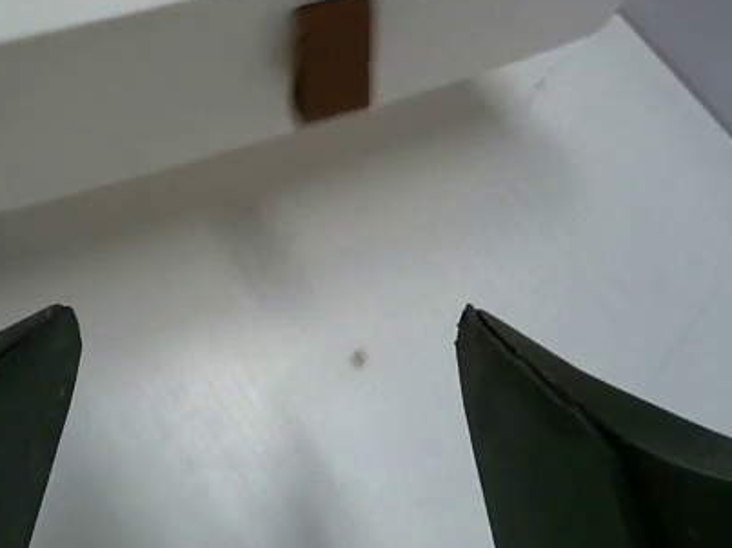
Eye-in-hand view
- The point at (320, 126): more than 30 inches from the lens or not? Answer in JSON.
- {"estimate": false}
- What's the distance to the point at (411, 498) from the camera position (inches)? No need to be exact. Answer in JSON.
- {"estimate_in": 10}
- The point at (126, 356) — depth (inches)? No need to be exact. Answer in JSON.
- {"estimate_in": 10}
- what depth is the point at (645, 97) at
Measure in inches. No need to be exact. Answer in JSON.
- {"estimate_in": 14}
- Not the pixel distance, the real one: how far is the point at (68, 325) from the point at (398, 485) (inches)? No need to be exact. Answer in JSON.
- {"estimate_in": 6}
- From the camera, how far is the point at (351, 461) (inches)? No need to be exact. Answer in JSON.
- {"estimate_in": 10}
